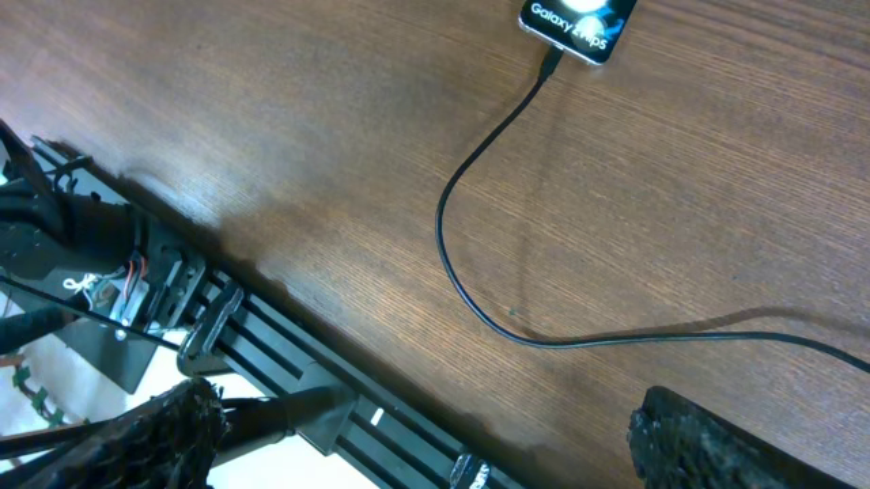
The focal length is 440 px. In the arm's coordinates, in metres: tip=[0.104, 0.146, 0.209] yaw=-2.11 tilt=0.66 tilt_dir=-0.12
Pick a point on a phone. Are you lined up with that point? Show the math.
Phone: at (578, 25)
Where the gripper would land if it went straight down: (528, 347)
Error right in the image: about 0.044 m
Error up in the image: about 0.232 m
Image right, in the arm's axes = (cos(yaw), sin(yaw)) = (cos(-2.11), sin(-2.11)) = (-0.513, -0.858)
Image up, in the arm's axes = (-sin(yaw), cos(yaw)) = (0.858, -0.513)
Move = error right * image right + error up * image up = 0.044 * (-0.513, -0.858) + 0.232 * (0.858, -0.513) = (0.176, -0.157) m
Goal = tip + move = (0.104, 0.146) + (0.176, -0.157) = (0.280, -0.011) m
Distance to move = sqrt(0.176^2 + (-0.157)^2) = 0.236 m
Lined up (within 0.02 m)? 0.236 >= 0.02, so no
